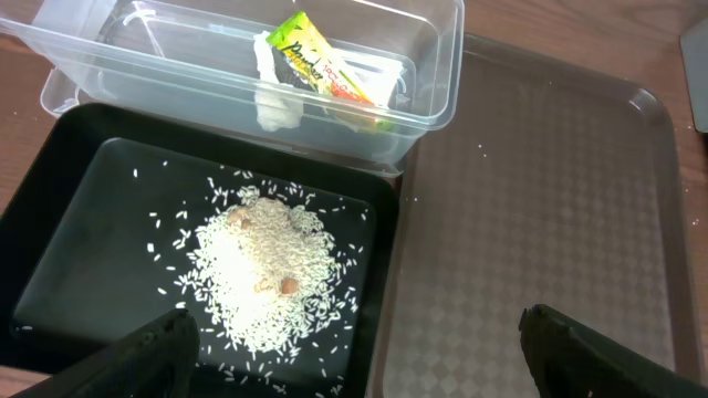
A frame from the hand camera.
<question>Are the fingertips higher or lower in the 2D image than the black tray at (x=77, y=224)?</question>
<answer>lower</answer>
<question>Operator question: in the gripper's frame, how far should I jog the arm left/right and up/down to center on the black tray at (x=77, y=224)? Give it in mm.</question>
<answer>221 mm to the left; 71 mm down</answer>
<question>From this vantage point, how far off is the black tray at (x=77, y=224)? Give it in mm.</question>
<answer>283 mm</answer>
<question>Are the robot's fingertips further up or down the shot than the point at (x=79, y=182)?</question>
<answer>down</answer>
